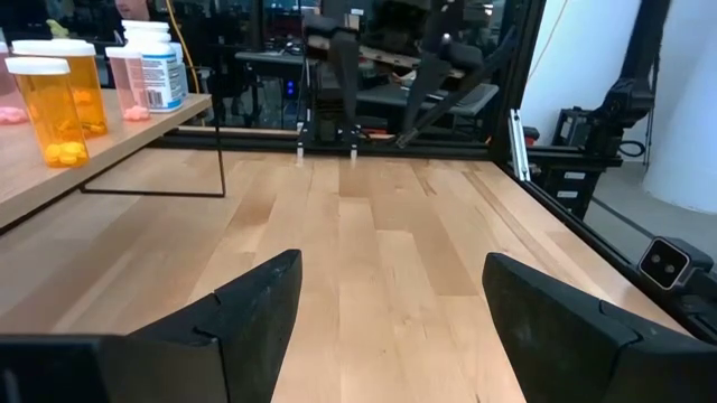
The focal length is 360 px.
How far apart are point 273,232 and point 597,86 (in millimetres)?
2604

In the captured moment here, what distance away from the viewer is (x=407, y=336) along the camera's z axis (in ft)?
1.00

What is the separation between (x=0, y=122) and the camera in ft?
0.95

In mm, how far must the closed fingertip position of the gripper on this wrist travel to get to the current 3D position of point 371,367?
195

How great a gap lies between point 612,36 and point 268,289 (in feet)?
9.23

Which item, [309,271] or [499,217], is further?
[499,217]

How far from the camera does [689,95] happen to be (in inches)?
68.00

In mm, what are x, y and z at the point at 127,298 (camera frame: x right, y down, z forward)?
(-211, 84, 323)

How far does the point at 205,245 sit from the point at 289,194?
0.526 ft

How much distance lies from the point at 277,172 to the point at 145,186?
194 millimetres

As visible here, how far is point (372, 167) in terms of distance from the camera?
0.65m

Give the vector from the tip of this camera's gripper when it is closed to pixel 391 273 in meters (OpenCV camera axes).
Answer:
(0.021, 0.053, 0.272)

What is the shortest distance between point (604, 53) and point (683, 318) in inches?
97.14

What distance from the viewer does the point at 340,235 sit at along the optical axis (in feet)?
1.45

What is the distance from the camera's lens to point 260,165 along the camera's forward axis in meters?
0.63

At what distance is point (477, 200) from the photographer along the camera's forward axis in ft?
1.82

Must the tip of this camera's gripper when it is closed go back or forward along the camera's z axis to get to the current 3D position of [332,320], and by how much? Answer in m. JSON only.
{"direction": "forward", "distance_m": 0.205}

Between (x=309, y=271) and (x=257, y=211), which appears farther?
(x=257, y=211)

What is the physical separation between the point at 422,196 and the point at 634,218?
1685 millimetres

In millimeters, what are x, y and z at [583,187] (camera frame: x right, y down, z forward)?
(440, -35, 715)

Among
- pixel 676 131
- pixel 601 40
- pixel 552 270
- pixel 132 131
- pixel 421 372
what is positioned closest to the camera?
pixel 421 372

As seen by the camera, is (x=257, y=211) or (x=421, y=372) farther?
(x=257, y=211)

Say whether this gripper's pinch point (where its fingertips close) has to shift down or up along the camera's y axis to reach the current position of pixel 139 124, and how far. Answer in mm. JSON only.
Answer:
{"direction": "up", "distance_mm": 91}

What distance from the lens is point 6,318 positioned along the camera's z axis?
11.51 inches

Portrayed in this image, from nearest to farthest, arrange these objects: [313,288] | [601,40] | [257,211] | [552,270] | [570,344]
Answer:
[570,344] < [313,288] < [552,270] < [257,211] < [601,40]

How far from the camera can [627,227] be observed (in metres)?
1.67

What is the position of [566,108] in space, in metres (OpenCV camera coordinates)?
(1.353, -0.641, 2.381)
